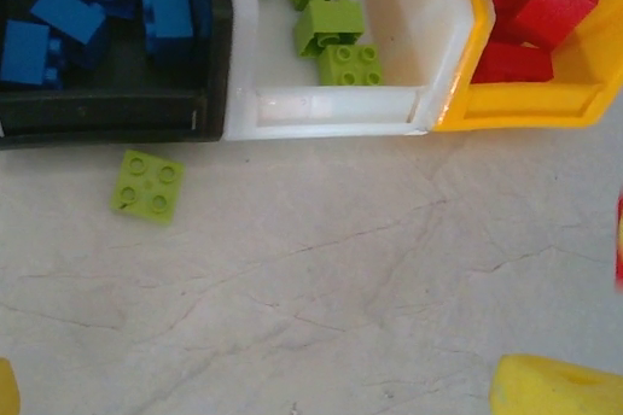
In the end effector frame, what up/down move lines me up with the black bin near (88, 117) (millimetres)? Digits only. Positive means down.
-10
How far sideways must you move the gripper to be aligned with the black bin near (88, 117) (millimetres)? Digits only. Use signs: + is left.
+77
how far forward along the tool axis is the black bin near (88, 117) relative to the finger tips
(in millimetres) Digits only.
152
